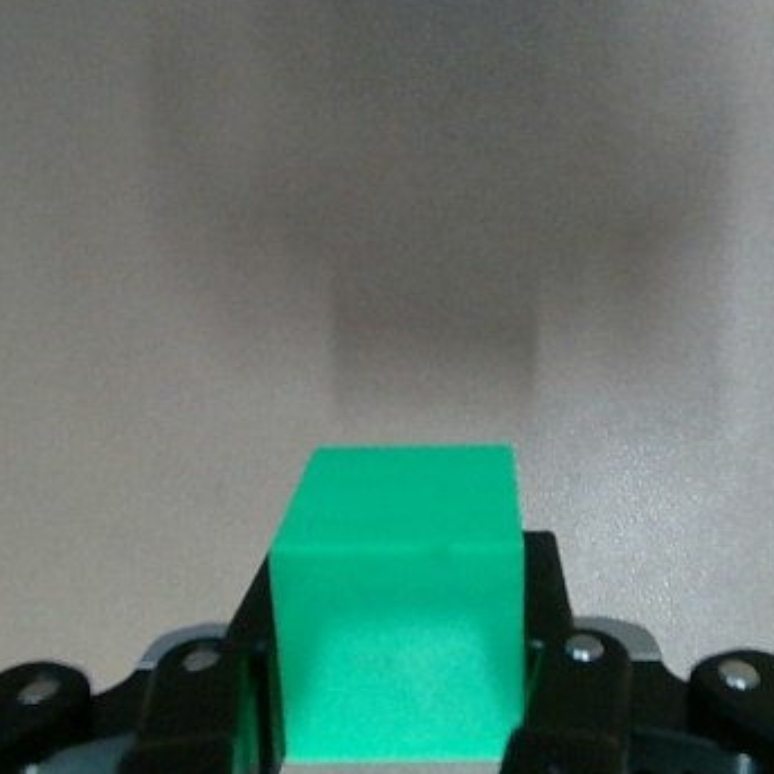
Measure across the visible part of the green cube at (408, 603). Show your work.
Actual size ≈ 3.4 cm
Opposite edges: (275, 606), (523, 602)
Size in pixels = √((523 - 275)² + (606 - 602)²) = 248 px
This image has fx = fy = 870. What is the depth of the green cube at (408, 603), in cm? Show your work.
Distance from the camera = focal length × actual size / size in pixels = 870 × 3.4 / 248 = 11.9 cm
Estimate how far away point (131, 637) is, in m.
0.230
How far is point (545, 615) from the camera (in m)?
0.128
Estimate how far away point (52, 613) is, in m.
0.232
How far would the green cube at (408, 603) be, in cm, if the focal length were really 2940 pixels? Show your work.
Distance from the camera = focal length × actual size / size in pixels = 2940 × 3.4 / 248 = 40.3 cm
